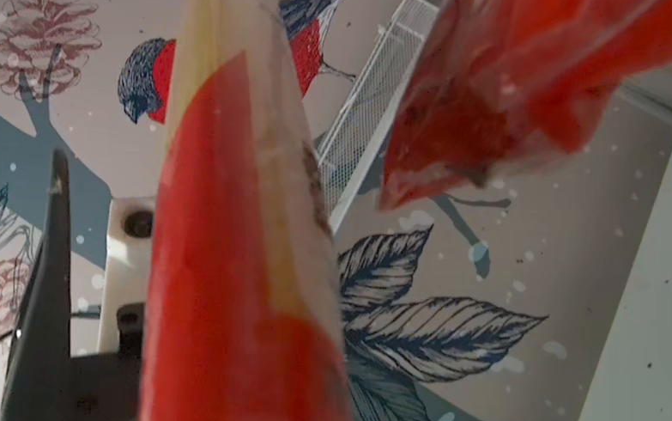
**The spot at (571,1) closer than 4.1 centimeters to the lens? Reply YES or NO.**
NO.

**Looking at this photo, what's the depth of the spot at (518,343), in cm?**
79.5

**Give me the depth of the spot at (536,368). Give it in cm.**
79.4

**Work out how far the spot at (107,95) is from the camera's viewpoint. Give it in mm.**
740

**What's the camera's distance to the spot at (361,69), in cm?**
80.3

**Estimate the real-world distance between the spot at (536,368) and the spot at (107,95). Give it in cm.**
62.6

